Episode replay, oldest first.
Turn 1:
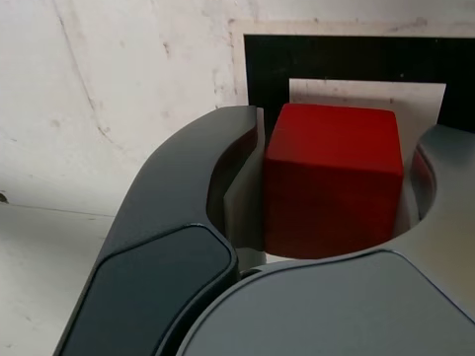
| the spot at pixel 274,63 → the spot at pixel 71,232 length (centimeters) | 18.0 |
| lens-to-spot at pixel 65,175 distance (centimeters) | 22.3 |
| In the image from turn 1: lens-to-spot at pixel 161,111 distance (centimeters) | 18.1 |
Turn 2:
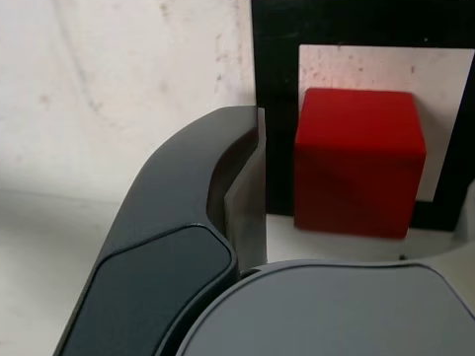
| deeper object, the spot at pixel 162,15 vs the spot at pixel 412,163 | spot at pixel 162,15 |
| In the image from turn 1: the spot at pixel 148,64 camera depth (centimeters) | 16.8 |
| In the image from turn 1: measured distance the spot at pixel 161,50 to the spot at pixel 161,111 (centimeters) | 3.0 |
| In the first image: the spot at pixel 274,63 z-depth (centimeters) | 15.5 |
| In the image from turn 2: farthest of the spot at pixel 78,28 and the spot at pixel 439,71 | spot at pixel 78,28 |
